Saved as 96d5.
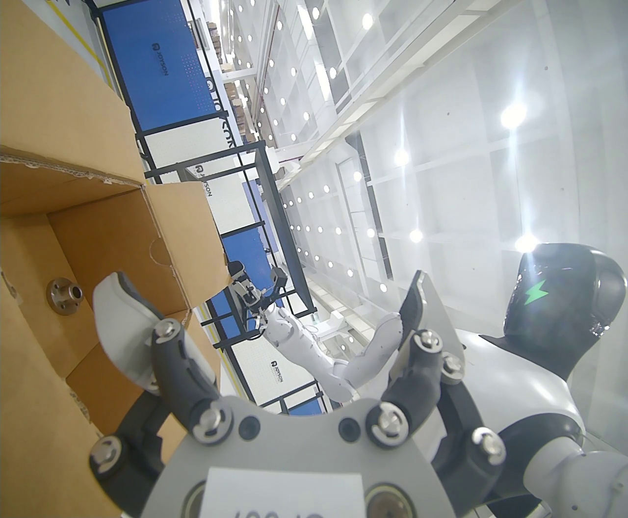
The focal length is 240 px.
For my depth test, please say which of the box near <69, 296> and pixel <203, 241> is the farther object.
Given the box near <69, 296> and pixel <203, 241>, the farther one from the lens is pixel <203, 241>.
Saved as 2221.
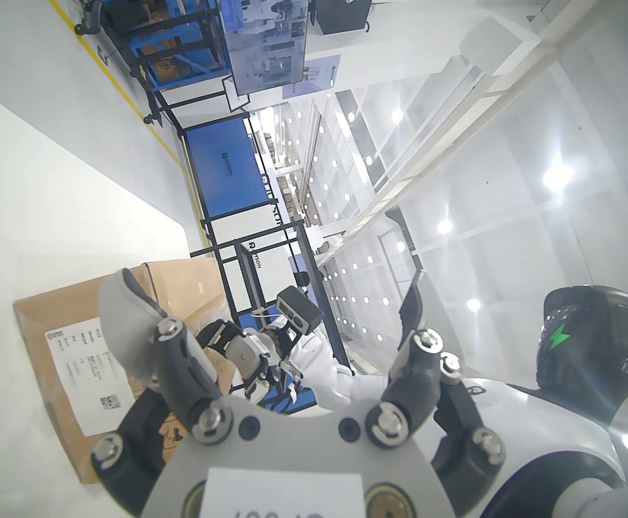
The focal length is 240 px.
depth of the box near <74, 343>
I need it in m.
Relative to the camera, the box near <74, 343> sits at a depth of 0.23 meters.
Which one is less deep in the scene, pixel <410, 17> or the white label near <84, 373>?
Of pixel <410, 17> and the white label near <84, 373>, the one in front from the camera's view is the white label near <84, 373>.
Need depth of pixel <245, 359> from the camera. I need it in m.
Relative to the camera, pixel <245, 359> sits at a depth of 0.32 meters.
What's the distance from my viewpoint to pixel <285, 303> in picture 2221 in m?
Pixel <285, 303> in picture 2221 appears at a camera distance of 0.33 meters.
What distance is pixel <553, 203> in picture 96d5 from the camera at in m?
The image puts pixel <553, 203> in picture 96d5 at a depth of 3.02 meters.
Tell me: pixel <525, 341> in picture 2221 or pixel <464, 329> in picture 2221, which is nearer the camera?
In the depth comparison of pixel <525, 341> in picture 2221 and pixel <464, 329> in picture 2221, the closer one is pixel <525, 341> in picture 2221.
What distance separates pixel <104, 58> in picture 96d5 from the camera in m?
The depth at pixel <104, 58> in picture 96d5 is 2.27 meters.
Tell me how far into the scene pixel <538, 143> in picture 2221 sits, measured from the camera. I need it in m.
The distance between the lens and pixel <538, 143> in picture 2221 is 3.20 meters.
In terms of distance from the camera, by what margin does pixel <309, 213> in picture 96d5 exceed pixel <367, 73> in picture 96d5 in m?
The camera's distance to pixel <309, 213> in picture 96d5 is greater than its distance to pixel <367, 73> in picture 96d5 by 3.70 meters.
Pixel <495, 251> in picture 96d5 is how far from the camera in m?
Relative to the camera, pixel <495, 251> in picture 96d5 sits at a depth of 3.85 meters.
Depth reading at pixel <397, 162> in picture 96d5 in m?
Measured from the camera, pixel <397, 162> in picture 96d5 is 5.01 meters away.
